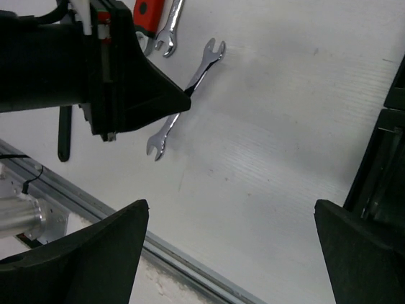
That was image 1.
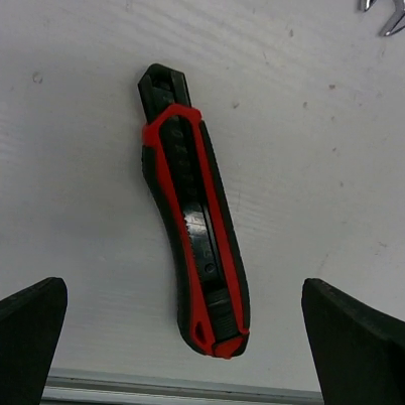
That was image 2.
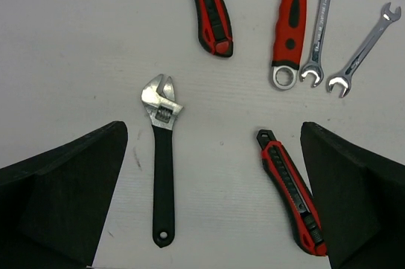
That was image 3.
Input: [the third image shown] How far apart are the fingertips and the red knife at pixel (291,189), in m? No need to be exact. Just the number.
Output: 0.21
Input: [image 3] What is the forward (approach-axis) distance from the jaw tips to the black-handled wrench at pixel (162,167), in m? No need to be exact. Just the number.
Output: 0.06
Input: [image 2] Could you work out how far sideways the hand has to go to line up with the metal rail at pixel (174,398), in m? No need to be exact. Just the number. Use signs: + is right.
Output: -0.01
